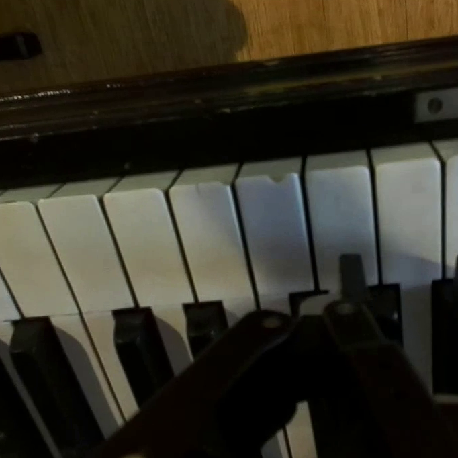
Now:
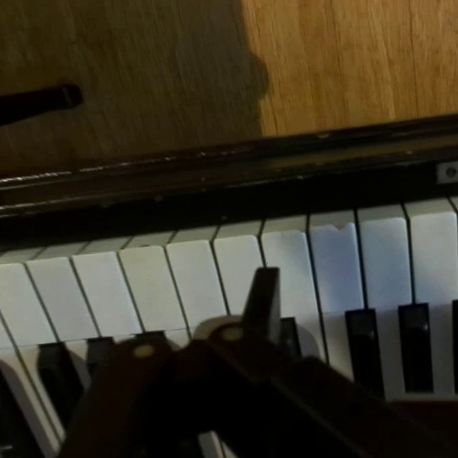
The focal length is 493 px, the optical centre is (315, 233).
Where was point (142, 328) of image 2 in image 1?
[19, 313]
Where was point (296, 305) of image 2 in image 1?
[223, 285]
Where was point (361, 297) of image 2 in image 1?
[310, 275]
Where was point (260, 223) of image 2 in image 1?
[174, 175]
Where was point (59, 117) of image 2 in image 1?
[16, 70]
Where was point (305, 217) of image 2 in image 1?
[237, 166]
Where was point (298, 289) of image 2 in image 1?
[224, 263]
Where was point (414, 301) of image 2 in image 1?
[381, 281]
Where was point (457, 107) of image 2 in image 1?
hidden
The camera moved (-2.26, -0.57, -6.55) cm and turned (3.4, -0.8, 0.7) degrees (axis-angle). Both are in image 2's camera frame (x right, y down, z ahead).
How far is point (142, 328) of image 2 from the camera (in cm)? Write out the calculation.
In image 1: (19, 313)
Lens distortion: small
Corrected for the turn = (19, 313) rotated by (-3.4, 0.8, -0.7) degrees = (26, 346)
Disparity in x = 26 - 142 = -116 px
Pixels from centre = 26 - 315 = -289 px
Depth = (focal length * move right - pixels from centre * move ahead) / disparity = (493 * (-2.26) - (-289) * (-6.55)) / (-116) = (-1114.18 - 1892.95) / (-116) = -3007.13 / (-116) = 25.9 cm
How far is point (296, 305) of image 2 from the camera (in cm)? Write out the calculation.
In image 1: (223, 285)
Lens distortion: small
Corrected for the turn = (223, 285) rotated by (-3.4, 0.8, -0.7) degrees = (230, 316)
Disparity in x = 230 - 296 = -66 px
Pixels from centre = 230 - 315 = -85 px
Depth = (focal length * move right - pixels from centre * move ahead) / disparity = (493 * (-2.26) - (-85) * (-6.55)) / (-66) = (-1114.18 - 556.75) / (-66) = -1670.93 / (-66) = 25.3 cm
